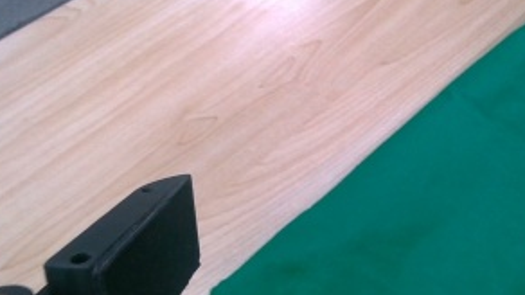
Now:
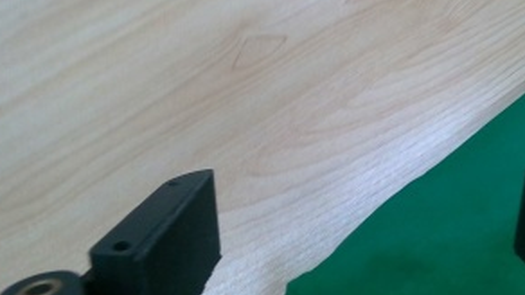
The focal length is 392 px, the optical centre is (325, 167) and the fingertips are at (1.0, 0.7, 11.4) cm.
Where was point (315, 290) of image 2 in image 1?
[229, 291]
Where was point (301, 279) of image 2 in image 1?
[219, 285]
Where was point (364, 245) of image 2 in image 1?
[267, 259]
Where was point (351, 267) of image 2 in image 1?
[257, 273]
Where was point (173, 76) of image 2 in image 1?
[136, 154]
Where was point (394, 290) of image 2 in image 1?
[287, 286]
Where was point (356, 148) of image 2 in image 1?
[268, 192]
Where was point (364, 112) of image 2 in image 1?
[273, 166]
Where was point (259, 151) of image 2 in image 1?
[199, 202]
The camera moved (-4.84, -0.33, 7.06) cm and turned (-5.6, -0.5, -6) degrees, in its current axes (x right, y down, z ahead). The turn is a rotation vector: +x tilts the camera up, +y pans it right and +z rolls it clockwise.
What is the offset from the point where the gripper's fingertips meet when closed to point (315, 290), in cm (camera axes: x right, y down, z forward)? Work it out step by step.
In image 1: (229, 291)
Lens distortion: small
Corrected for the turn = (229, 291) rotated by (5.6, 0.5, 6) degrees = (225, 240)
Parallax in x = 225 - 315 = -90 px
Pixels from centre = 225 - 325 = -100 px
Depth = (focal length * move right - pixels from centre * move ahead) / parallax = (392 * (-4.84) - (-100) * 7.06) / (-90) = (-1897.28 - (-706)) / (-90) = -1191.28 / (-90) = 13.2 cm
Right of the camera = (x - centre x) * depth / focal length = (315 - 325) * 13.2 / 392 = -0.3 cm
Down from the camera = (y - centre y) * depth / focal length = (290 - 167) * 13.2 / 392 = 4.1 cm
From the fingertips = (right, down, depth) - fingertips = (-0.3, 4.1, 13.2) - (1.0, 0.7, 11.4) = (-1.3, 3.4, 1.8) cm
Is that point where the fingertips would close? no
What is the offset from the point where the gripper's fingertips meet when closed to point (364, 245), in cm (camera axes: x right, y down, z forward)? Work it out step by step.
In image 1: (267, 259)
Lens distortion: small
Corrected for the turn = (267, 259) rotated by (5.6, 0.5, 6) degrees = (264, 213)
Parallax in x = 264 - 364 = -100 px
Pixels from centre = 264 - 325 = -61 px
Depth = (focal length * move right - pixels from centre * move ahead) / parallax = (392 * (-4.84) - (-61) * 7.06) / (-100) = (-1897.28 - (-430.66)) / (-100) = -1466.62 / (-100) = 14.7 cm
Right of the camera = (x - centre x) * depth / focal length = (364 - 325) * 14.7 / 392 = 1.5 cm
Down from the camera = (y - centre y) * depth / focal length = (245 - 167) * 14.7 / 392 = 2.9 cm
From the fingertips = (right, down, depth) - fingertips = (1.5, 2.9, 14.7) - (1.0, 0.7, 11.4) = (0.5, 2.2, 3.3) cm
Is that point where the fingertips would close? no
